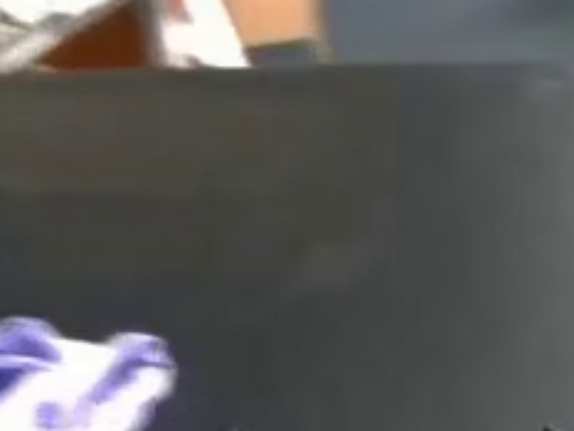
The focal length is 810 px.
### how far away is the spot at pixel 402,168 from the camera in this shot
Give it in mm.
471 mm.

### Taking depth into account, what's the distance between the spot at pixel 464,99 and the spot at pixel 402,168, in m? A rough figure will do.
0.09 m.

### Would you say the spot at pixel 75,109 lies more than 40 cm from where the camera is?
Yes.

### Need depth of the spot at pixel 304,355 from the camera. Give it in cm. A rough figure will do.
35 cm.

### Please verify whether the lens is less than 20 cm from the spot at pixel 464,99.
No.

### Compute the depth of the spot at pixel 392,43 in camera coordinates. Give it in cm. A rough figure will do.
293 cm.

